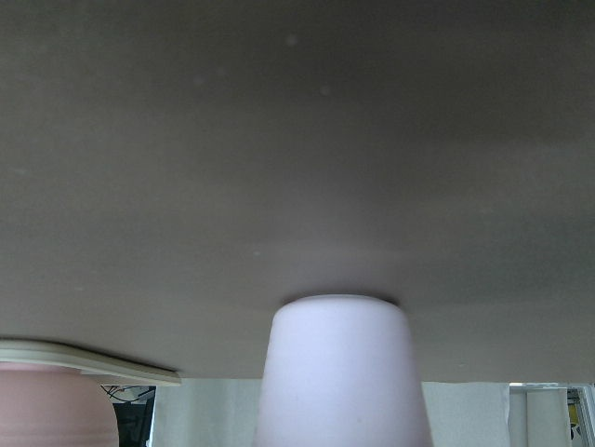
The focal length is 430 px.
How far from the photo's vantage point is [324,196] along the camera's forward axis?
0.09 meters

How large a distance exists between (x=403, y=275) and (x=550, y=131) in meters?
0.08

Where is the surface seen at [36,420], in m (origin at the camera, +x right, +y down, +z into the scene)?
(-0.233, 0.174, 0.384)

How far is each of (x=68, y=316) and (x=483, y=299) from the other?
0.19 m

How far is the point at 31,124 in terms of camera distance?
2.78 inches

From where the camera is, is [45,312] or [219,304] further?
[45,312]

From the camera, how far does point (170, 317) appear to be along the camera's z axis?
214 mm

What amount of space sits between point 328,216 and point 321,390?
73mm

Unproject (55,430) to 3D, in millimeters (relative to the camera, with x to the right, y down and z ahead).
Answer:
(-220, 185, 390)

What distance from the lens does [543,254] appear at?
0.12 m

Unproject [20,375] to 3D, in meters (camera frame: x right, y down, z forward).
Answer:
(-0.262, 0.141, 0.407)

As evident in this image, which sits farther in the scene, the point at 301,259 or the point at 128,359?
the point at 128,359

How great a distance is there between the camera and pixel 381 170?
0.08 metres

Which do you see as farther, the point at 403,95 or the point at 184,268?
the point at 184,268

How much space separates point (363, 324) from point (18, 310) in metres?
0.16

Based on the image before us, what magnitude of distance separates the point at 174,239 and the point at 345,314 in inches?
2.94

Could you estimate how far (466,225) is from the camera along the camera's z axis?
105 millimetres

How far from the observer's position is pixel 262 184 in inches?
3.47

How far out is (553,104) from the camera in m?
0.06

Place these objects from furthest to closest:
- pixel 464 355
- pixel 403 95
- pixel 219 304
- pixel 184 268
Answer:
pixel 464 355 → pixel 219 304 → pixel 184 268 → pixel 403 95

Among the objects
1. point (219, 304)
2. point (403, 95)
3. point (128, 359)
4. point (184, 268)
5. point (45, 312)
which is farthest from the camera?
point (128, 359)

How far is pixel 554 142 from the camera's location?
73mm

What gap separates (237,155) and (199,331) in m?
0.20
